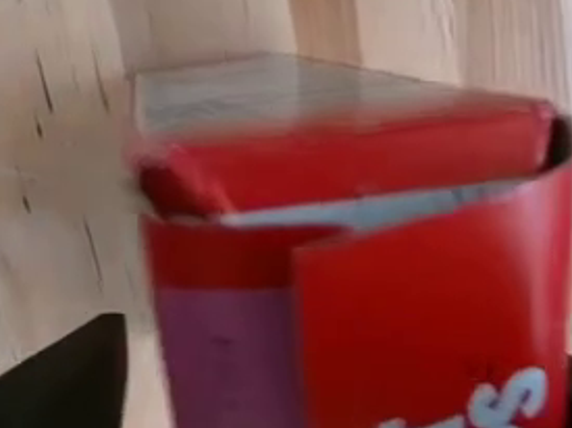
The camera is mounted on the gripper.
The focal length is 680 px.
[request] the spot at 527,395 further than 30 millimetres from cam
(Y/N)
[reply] Y.
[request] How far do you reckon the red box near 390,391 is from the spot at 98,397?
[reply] About 41 millimetres.
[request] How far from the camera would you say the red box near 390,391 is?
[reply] About 64 millimetres.
